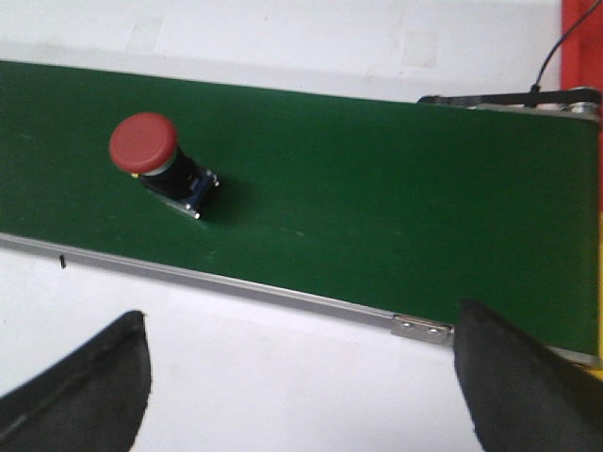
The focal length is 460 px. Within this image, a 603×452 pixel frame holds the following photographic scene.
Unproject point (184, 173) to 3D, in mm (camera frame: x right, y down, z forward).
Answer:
(-68, -25, 276)

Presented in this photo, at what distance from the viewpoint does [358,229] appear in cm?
29.6

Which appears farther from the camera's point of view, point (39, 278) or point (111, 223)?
point (39, 278)

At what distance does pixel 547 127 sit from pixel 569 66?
3.64 inches

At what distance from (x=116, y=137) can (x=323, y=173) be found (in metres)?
0.133

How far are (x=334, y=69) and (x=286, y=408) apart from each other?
0.958ft

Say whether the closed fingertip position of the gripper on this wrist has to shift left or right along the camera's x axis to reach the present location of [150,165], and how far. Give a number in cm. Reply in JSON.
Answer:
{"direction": "left", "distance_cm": 7.9}

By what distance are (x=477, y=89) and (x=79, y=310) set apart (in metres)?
0.378

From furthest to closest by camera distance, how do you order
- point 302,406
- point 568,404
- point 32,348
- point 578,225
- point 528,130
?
point 32,348 > point 302,406 > point 528,130 > point 578,225 > point 568,404

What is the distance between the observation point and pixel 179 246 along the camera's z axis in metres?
0.309

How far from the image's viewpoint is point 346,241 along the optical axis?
0.295 meters

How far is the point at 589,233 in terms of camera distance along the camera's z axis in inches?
10.87

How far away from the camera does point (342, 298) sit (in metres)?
0.282

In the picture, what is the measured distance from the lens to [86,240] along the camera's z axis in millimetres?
318

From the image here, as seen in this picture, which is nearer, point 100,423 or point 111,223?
point 100,423

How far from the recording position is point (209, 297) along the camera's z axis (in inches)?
14.49

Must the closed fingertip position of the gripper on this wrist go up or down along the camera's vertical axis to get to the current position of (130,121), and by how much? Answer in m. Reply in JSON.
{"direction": "up", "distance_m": 0.081}

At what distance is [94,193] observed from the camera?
33.1cm

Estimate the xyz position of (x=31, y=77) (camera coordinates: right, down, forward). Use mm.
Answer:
(-218, -113, 383)

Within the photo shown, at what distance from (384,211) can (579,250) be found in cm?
11.4

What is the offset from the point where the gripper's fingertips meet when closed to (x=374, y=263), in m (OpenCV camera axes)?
(0.044, -0.002, 0.171)

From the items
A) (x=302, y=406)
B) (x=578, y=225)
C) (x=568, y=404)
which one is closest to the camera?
(x=568, y=404)

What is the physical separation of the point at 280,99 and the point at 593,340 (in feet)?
0.810

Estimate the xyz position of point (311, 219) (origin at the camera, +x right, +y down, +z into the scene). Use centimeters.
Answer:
(0.9, 0.3, 30.3)

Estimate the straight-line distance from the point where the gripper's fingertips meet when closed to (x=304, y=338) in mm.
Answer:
237

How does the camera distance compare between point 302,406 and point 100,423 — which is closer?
point 100,423

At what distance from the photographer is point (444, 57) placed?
0.416 m
